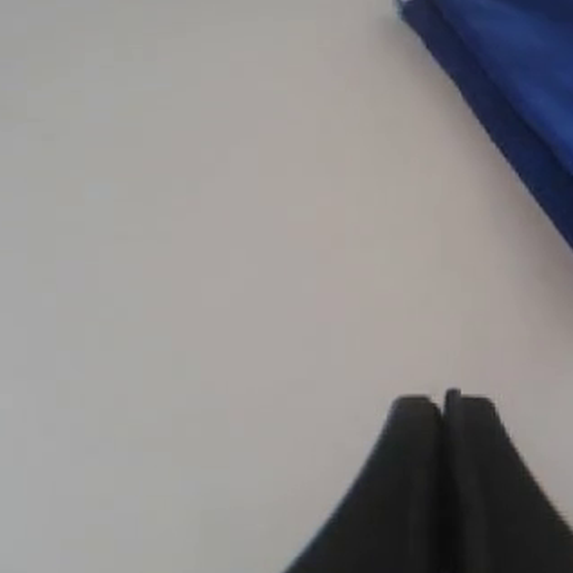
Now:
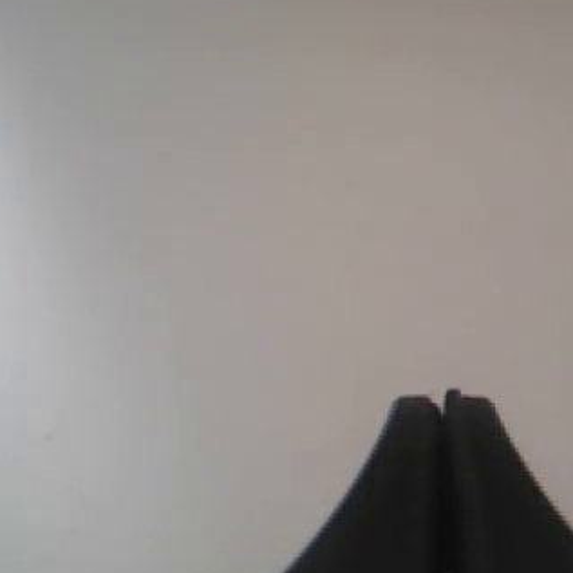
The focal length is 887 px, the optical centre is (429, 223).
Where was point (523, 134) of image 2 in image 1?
[216, 29]
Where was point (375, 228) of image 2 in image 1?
[45, 168]
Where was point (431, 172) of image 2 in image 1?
[110, 89]
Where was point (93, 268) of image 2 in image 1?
out of view
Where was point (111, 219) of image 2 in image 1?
out of view
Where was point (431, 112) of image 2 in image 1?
[105, 16]
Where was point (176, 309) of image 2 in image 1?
out of view
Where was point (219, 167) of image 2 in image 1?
out of view
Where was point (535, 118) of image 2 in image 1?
[229, 8]
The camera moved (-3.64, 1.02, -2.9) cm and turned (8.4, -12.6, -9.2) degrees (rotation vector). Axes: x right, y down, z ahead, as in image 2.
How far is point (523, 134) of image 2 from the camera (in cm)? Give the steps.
Same point in image 1: (216, 29)
Lens distortion: small
With the camera's turn undone = (216, 29) rotated by (-8.4, 12.6, 9.2) degrees = (439, 150)
Parallax in x = 439 - 523 = -84 px
Pixels from centre = 439 - 429 = 10 px
Depth = (focal length * move right - pixels from centre * move ahead) / parallax = (887 * (-3.64) - 10 * (-2.9)) / (-84) = (-3228.68 - (-29)) / (-84) = -3199.68 / (-84) = 38.1 cm
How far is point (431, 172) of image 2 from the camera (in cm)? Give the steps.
Same point in image 1: (110, 89)
Lens distortion: small
With the camera's turn undone = (110, 89) rotated by (-8.4, 12.6, 9.2) degrees = (333, 192)
Parallax in x = 333 - 431 = -98 px
Pixels from centre = 333 - 429 = -96 px
Depth = (focal length * move right - pixels from centre * move ahead) / parallax = (887 * (-3.64) - (-96) * (-2.9)) / (-98) = (-3228.68 - 278.4) / (-98) = -3507.08 / (-98) = 35.8 cm
